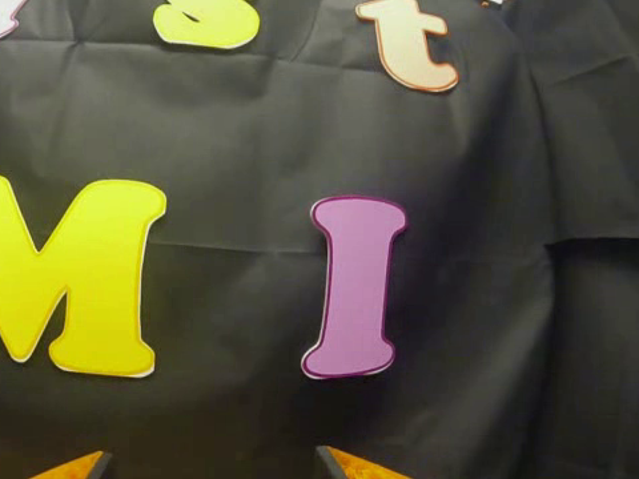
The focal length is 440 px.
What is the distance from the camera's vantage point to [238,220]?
0.566 meters

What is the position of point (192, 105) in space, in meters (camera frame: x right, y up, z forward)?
(-0.184, 0.237, 0.604)

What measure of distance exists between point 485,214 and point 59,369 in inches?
29.69

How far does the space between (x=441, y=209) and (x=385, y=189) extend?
0.114 m

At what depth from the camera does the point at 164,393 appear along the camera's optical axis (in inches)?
19.28

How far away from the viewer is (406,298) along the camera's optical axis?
641 millimetres

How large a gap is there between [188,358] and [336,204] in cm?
32.0

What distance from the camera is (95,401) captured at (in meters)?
0.458

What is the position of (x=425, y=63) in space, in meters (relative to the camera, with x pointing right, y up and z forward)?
(0.248, 0.426, 0.832)

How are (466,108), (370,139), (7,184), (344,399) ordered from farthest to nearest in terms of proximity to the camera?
(466,108)
(370,139)
(344,399)
(7,184)

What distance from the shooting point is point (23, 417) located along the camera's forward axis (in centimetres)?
42.2

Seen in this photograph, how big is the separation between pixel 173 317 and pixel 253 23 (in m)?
0.607

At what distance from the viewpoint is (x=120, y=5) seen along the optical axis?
600 mm

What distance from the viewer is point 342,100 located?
0.714 metres

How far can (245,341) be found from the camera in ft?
1.749

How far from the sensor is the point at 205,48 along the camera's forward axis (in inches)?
25.44

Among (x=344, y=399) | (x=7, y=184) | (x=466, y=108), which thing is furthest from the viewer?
(x=466, y=108)

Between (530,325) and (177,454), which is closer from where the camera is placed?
(177,454)

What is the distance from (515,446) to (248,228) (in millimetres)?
715

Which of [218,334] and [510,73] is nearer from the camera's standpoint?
[218,334]

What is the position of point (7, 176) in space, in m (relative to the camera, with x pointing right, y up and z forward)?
(-0.422, 0.110, 0.468)

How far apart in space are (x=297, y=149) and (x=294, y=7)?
39.0 cm

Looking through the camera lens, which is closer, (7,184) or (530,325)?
(7,184)
